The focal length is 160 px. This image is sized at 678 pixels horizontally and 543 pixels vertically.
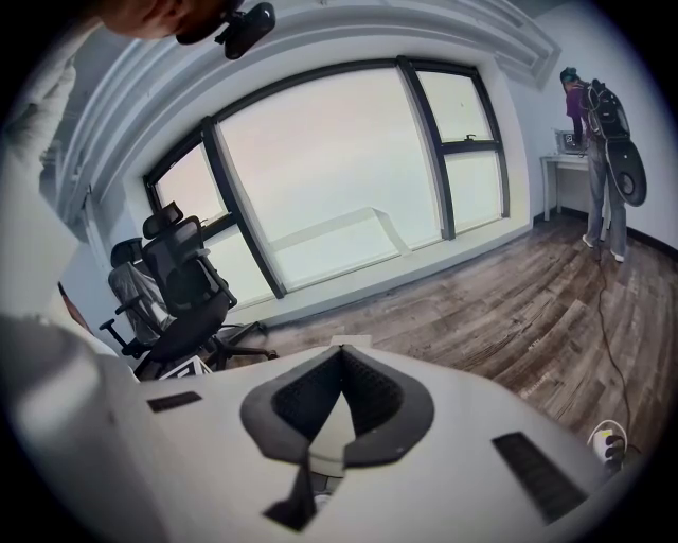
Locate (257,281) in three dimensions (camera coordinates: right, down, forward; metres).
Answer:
(-0.803, 0.128, 1.446)

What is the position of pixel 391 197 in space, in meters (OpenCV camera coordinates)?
(0.432, -0.603, 1.266)

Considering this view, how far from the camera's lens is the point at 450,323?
0.721 meters

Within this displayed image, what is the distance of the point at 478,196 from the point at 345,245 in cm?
149.6

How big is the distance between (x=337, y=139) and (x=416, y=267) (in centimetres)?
117.7

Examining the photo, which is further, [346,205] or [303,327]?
[346,205]

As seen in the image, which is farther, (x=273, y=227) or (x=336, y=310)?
(x=273, y=227)

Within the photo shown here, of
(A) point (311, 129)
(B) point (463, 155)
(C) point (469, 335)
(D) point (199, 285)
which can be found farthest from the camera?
(B) point (463, 155)

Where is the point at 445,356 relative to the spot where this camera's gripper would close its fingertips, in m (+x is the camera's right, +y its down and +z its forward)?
(0.475, 0.343, 0.481)

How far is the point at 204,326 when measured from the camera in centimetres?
61.2

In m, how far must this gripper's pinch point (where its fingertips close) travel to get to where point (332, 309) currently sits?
1.112

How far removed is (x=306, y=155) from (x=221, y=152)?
719mm

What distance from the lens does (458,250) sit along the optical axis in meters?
1.142

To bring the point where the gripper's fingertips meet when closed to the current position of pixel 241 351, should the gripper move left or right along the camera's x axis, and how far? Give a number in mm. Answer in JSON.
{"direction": "left", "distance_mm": 618}

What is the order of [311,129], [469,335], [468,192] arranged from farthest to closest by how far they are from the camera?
[468,192], [311,129], [469,335]

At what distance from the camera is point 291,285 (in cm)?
150.2

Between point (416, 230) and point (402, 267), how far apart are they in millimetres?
452

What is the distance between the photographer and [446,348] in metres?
0.619

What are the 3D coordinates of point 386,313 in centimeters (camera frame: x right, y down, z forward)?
(28.6, 28.5, 96.9)

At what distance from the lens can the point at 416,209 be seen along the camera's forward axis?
1.318m

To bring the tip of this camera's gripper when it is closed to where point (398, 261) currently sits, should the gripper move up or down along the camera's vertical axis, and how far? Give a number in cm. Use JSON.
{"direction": "up", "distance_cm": 11.3}

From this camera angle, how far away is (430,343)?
0.678 metres

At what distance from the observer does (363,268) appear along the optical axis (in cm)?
141.8

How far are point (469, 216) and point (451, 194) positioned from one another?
0.353m

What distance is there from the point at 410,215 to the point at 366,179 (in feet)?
1.671

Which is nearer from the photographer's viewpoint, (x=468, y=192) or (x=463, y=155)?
(x=463, y=155)

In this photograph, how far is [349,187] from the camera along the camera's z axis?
3.975ft
